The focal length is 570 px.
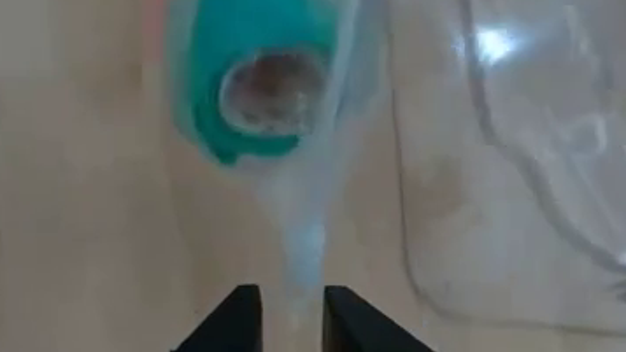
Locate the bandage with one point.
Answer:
[253, 60]

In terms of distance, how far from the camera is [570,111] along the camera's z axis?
1.181 feet

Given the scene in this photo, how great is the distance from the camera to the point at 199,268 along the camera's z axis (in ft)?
0.798

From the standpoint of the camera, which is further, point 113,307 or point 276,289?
point 276,289

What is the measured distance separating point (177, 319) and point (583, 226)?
221 mm

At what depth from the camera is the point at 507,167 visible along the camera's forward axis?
32.6 centimetres

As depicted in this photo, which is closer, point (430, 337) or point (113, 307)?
point (113, 307)

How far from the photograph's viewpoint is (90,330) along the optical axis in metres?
0.217

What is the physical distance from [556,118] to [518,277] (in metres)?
0.108

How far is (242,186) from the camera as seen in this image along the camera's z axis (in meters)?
0.268

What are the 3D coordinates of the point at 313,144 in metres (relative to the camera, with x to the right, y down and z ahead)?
(-0.001, -0.016, 0.292)

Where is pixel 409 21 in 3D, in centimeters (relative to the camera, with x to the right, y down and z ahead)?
(5.5, -9.0, 35.1)

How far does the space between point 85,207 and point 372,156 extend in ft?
0.476

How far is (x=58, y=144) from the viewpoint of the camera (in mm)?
247

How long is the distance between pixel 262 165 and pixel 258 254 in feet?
0.150

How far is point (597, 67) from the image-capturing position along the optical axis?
0.385 meters

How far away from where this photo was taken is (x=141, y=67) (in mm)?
279

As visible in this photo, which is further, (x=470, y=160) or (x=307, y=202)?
(x=470, y=160)
